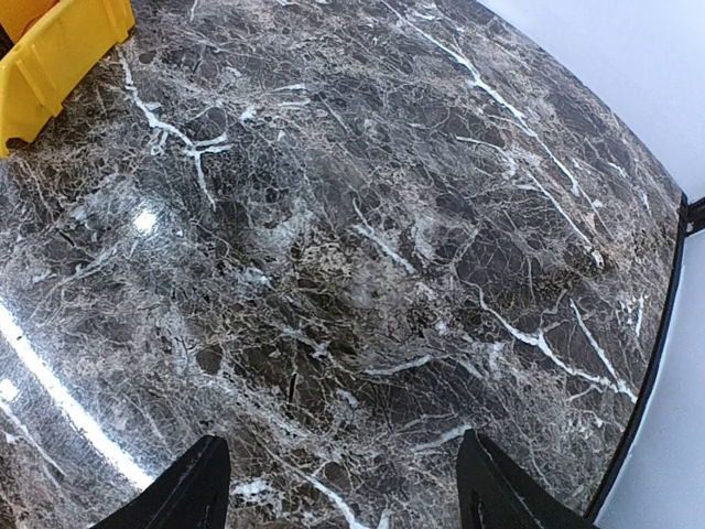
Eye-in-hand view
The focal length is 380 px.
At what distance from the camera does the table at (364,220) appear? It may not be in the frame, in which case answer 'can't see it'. Maybe 9.5 inches.
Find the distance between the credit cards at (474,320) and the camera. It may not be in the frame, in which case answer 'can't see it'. can't see it
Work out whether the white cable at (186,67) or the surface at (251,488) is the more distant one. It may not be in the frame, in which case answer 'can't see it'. can't see it
